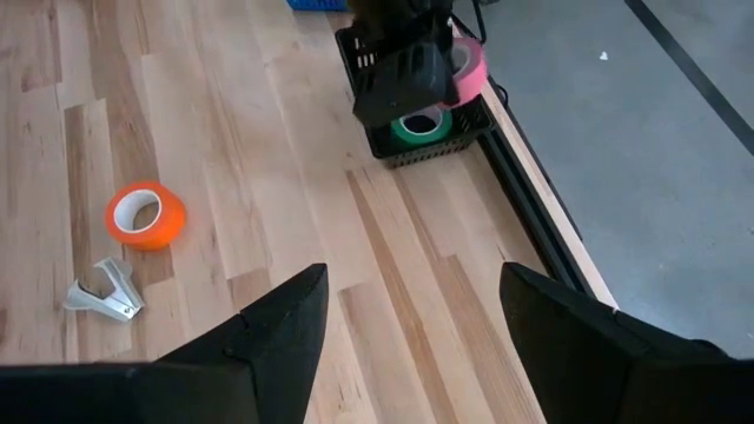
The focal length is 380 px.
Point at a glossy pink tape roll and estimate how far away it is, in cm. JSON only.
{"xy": [467, 53], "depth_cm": 31.6}
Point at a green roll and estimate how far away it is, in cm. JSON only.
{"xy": [415, 137], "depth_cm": 37.0}
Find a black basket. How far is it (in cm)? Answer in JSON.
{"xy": [394, 151], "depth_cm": 36.2}
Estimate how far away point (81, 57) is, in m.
0.444
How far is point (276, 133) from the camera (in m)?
0.403
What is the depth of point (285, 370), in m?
0.070
